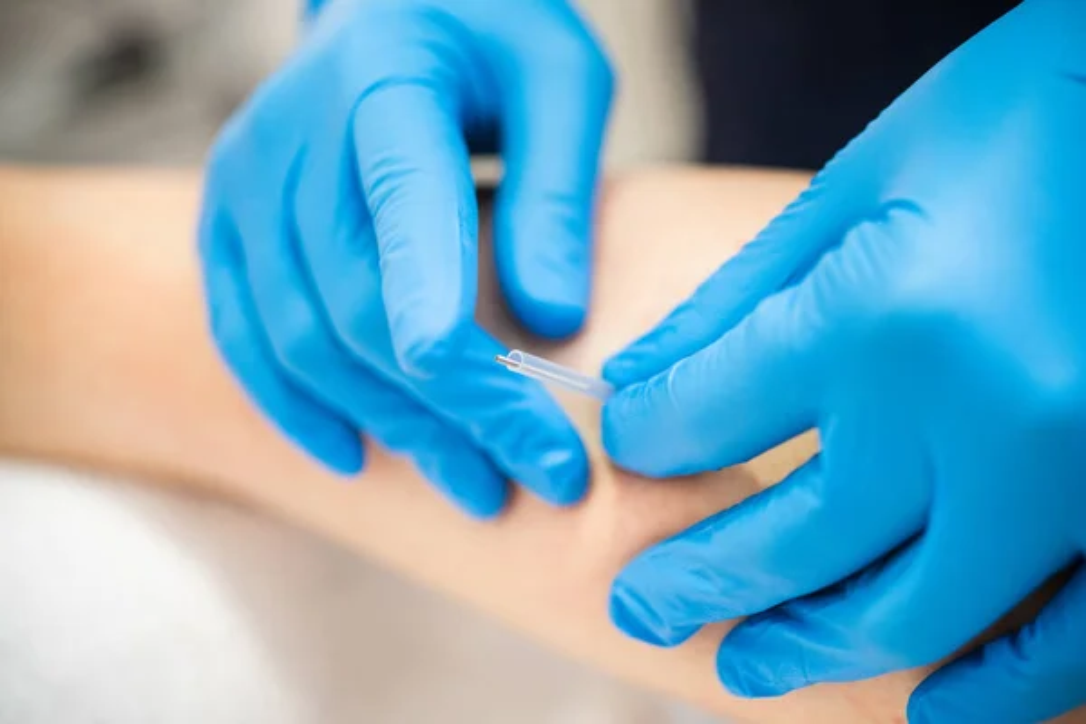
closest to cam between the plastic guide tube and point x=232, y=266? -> the plastic guide tube
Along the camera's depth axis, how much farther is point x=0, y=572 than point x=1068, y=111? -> 0.092 m
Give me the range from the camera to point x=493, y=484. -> 0.277 m
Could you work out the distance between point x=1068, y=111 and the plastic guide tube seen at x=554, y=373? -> 0.093 m
